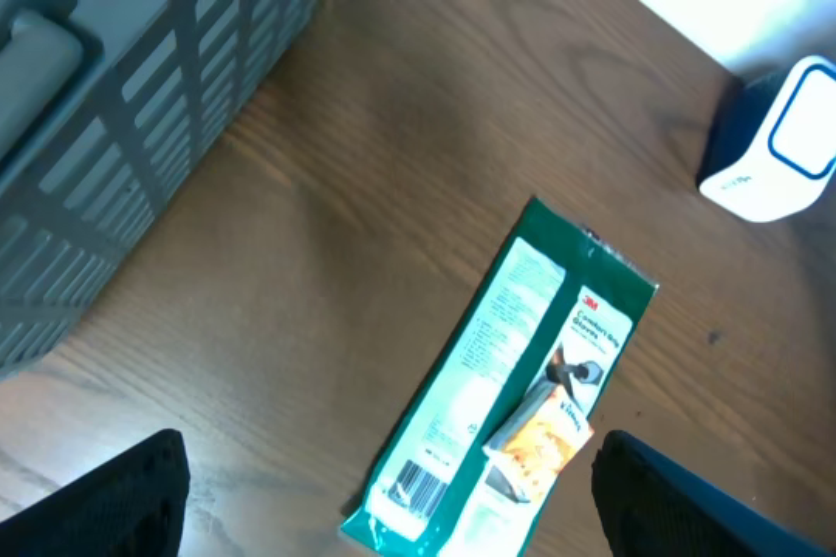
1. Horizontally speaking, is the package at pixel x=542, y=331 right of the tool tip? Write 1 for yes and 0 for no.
1
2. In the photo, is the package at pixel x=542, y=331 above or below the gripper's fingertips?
above
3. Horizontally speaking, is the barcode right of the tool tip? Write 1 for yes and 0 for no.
1
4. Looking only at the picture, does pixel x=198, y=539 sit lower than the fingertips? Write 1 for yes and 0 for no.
1
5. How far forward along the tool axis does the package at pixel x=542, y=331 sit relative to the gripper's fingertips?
roughly 27.4 cm
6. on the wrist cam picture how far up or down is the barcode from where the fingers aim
down 22.4 cm
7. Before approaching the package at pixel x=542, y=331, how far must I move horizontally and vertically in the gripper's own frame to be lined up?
right 11.9 cm, then down 14.3 cm
